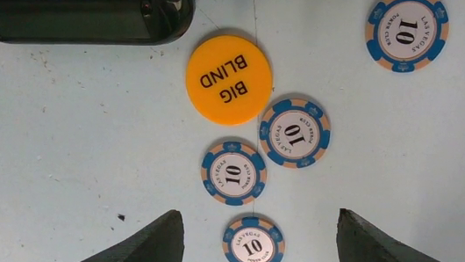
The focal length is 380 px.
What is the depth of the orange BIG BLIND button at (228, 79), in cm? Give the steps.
True size ≈ 4.8 cm
Edge pixels: (228, 35), (228, 125)
Size in pixels = 125 - 35 = 90 px
Depth = focal length * true size / size in pixels = 380 * 4.8 / 90 = 20.3 cm
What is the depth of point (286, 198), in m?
0.230
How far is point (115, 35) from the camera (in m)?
0.194
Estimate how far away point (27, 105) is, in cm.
23.5
